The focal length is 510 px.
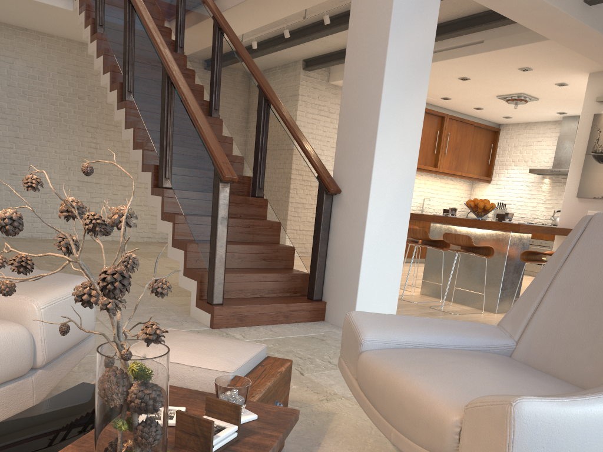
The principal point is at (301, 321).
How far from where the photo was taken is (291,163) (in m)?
4.32

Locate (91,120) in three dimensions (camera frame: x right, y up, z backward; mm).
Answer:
(-3182, 3053, -7782)

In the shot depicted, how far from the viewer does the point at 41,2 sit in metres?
5.93

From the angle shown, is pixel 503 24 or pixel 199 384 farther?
pixel 503 24

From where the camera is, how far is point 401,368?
5.54 ft

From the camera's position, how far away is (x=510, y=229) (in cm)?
464

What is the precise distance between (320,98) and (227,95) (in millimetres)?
3521

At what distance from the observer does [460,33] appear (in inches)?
223

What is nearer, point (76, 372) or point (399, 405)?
point (399, 405)

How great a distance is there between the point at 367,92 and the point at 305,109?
4.83m

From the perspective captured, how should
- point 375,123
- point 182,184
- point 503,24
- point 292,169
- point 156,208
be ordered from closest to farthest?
point 375,123 → point 182,184 → point 292,169 → point 503,24 → point 156,208

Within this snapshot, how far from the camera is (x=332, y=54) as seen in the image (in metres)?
7.38

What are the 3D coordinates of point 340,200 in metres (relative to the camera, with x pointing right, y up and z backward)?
(0.30, 0.93, -3.93)

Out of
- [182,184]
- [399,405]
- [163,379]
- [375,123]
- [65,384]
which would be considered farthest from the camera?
[182,184]

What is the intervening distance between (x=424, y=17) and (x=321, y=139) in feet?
16.3

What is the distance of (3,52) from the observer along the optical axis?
6.96 m

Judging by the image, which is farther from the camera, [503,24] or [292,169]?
[503,24]

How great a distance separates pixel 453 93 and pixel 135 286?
613 centimetres

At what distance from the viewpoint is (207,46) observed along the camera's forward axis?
541 cm

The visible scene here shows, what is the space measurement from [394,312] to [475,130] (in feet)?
24.3

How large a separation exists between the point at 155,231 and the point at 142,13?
15.3ft

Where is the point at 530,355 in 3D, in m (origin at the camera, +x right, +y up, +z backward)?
(0.88, -0.13, -1.97)

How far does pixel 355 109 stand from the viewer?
374cm
